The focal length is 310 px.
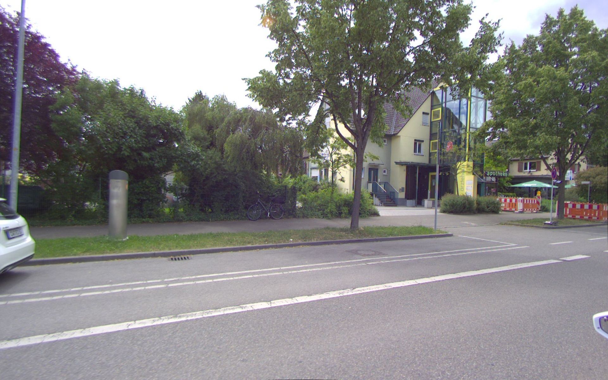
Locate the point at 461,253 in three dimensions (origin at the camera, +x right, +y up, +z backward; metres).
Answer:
(3.94, -1.50, -7.94)

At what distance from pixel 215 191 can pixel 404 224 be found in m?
7.81

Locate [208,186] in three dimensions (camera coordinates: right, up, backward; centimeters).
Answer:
(-453, 24, -1440)

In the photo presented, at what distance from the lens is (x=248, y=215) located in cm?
1315

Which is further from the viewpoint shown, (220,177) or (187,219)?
(220,177)

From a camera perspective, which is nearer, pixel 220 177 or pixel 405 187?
pixel 220 177

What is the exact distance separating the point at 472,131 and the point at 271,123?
13.0 meters

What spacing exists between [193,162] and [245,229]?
140 inches

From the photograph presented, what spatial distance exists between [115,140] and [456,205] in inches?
732

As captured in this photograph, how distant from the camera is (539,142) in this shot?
49.4ft

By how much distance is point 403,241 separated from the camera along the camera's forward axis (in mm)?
9648

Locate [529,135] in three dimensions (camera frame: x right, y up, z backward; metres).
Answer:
(11.64, 2.85, -16.22)

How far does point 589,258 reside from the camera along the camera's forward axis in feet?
25.2

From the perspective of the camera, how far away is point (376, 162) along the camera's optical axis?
2848cm

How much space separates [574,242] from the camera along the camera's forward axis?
1014 cm

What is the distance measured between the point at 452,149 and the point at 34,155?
69.0 ft

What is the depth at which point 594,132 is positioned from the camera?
15.2 meters

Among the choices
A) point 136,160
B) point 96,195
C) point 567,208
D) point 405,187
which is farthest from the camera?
point 405,187

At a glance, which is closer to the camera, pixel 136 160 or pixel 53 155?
pixel 136 160

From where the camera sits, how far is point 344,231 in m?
10.4

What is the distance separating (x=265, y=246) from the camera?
8.32 meters

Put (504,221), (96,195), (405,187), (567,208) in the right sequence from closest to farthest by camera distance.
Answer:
(96,195) → (504,221) → (567,208) → (405,187)

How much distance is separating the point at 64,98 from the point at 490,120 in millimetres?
20016
